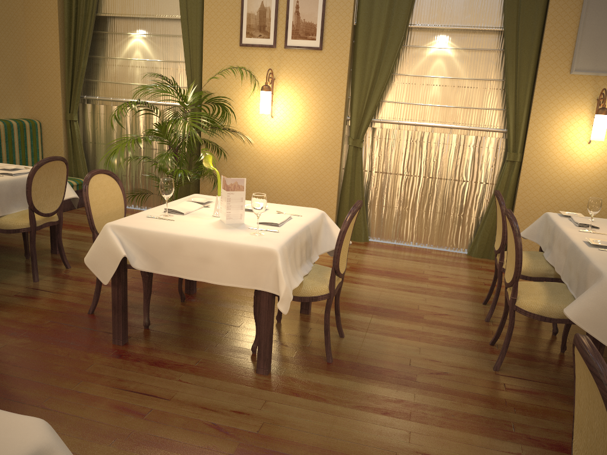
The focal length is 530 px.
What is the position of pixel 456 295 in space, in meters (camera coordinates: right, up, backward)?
(1.28, -0.57, -4.39)

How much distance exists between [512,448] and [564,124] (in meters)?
3.65

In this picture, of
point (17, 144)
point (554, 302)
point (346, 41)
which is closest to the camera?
point (554, 302)

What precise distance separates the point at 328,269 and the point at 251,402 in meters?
0.97

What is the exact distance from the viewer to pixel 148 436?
235 cm

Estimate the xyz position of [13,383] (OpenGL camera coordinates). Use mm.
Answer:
(-1479, -793, -2680)

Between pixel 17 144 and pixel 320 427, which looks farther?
pixel 17 144

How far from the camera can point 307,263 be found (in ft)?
10.7

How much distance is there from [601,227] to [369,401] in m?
2.29

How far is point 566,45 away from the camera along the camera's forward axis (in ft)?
16.1

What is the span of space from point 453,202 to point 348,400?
3436 millimetres

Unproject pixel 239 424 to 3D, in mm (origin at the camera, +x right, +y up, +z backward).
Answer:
(-303, -928, -2476)

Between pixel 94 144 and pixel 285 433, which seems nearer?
pixel 285 433

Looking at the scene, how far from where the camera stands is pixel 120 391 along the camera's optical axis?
2.67 meters

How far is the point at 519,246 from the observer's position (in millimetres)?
2957

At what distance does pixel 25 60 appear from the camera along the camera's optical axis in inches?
253

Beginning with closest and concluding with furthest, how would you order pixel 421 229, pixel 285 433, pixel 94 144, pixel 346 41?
1. pixel 285 433
2. pixel 346 41
3. pixel 421 229
4. pixel 94 144

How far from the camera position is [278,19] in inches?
219

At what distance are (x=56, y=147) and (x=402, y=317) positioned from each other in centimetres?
501

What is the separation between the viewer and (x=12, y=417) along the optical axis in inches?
47.3

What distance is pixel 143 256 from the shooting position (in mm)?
2917

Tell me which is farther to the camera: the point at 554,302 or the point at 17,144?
the point at 17,144

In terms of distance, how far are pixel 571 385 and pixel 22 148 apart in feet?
20.4
